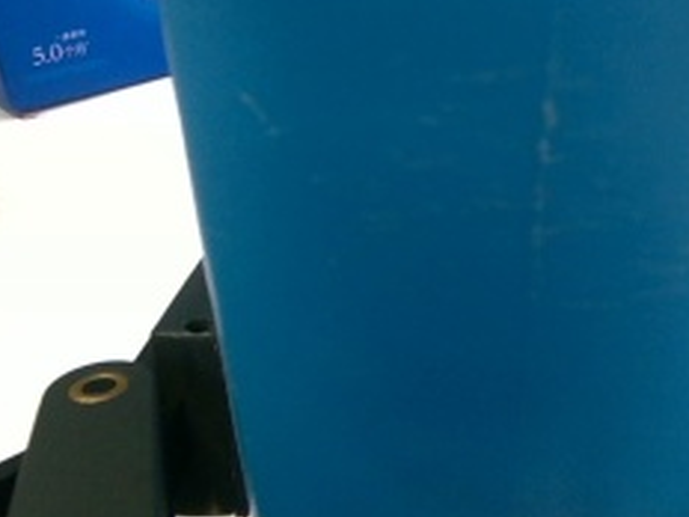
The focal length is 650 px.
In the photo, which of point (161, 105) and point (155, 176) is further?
point (161, 105)

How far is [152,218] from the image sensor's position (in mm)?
276

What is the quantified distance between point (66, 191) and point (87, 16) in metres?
0.144

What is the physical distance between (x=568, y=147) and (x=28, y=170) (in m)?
0.330

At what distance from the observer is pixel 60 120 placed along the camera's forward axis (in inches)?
14.96

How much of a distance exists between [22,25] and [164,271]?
215 mm

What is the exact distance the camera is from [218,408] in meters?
0.081

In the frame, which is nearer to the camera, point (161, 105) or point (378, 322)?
point (378, 322)

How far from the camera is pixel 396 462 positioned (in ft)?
0.191

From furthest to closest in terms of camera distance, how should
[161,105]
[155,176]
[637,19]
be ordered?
1. [161,105]
2. [155,176]
3. [637,19]

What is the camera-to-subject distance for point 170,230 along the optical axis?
0.267 metres

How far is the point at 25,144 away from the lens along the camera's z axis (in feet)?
1.154

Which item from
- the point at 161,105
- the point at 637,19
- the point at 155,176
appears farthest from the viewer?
the point at 161,105

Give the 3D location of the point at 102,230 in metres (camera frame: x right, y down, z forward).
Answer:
(-0.099, -0.012, 0.270)

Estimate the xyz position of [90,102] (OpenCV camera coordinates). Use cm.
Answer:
(-15.7, -9.7, 40.4)

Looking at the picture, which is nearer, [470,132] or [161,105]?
[470,132]

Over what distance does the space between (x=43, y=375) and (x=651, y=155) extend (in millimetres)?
197

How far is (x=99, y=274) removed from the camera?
0.797 ft

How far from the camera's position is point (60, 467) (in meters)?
0.062

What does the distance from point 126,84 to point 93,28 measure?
0.133 feet

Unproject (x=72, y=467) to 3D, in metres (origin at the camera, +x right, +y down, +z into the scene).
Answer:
(-0.025, 0.020, 0.063)

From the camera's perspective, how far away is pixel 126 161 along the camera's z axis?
325mm

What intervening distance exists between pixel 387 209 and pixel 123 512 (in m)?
0.035
